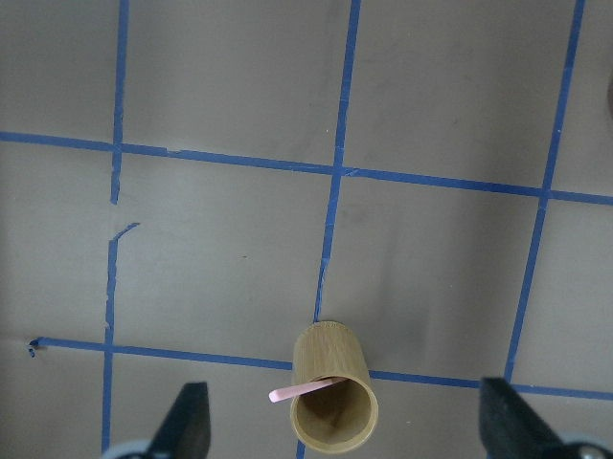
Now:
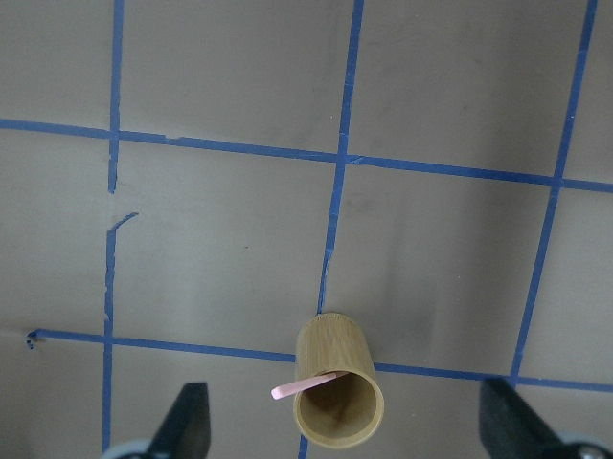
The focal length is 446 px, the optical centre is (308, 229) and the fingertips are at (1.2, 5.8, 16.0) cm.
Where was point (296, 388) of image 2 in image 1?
[293, 392]
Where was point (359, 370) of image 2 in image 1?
[355, 376]
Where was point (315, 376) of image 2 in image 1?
[311, 381]
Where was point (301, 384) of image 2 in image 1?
[298, 389]
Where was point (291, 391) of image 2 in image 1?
[288, 395]
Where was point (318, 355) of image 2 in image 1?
[314, 361]
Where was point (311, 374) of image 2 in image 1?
[308, 380]
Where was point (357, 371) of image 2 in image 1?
[353, 377]
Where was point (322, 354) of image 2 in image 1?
[318, 360]
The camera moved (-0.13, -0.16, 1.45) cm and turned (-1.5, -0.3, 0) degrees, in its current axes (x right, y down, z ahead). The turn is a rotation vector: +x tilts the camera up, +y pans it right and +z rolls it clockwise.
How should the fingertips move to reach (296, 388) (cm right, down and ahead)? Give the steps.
Match in image 1: (293, 392)
Lens distortion: small
Without the rotation = (293, 392) rotated by (1.5, 0.3, 0) degrees = (295, 379)
Disparity in y = 379 − 388 = -9 px, too small to triangulate
Depth by eye ≈ 34.5 cm
Right of the camera = (x − centre x) × depth / focal length = (296 − 308) × 34.5 / 446 = -0.9 cm
Down from the camera = (y − centre y) × depth / focal length = (388 − 229) × 34.5 / 446 = 12.3 cm
From the fingertips = (right, down, depth) − fingertips = (-0.9, 12.3, 34.5) − (1.2, 5.8, 16.0) = (-2.1, 6.5, 18.5) cm
Between the fingers? no
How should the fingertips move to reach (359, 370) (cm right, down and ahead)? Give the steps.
Match in image 1: (355, 376)
Lens distortion: small
Without the rotation = (355, 376) rotated by (1.5, 0.3, 0) degrees = (357, 363)
Disparity in y = 363 − 370 = -7 px, too small to triangulate
Depth by eye ≈ 39.3 cm
Right of the camera = (x − centre x) × depth / focal length = (359 − 308) × 39.3 / 446 = 4.5 cm
Down from the camera = (y − centre y) × depth / focal length = (370 − 229) × 39.3 / 446 = 12.4 cm
From the fingertips = (right, down, depth) − fingertips = (4.5, 12.4, 39.3) − (1.2, 5.8, 16.0) = (3.3, 6.6, 23.3) cm
Between the fingers? no
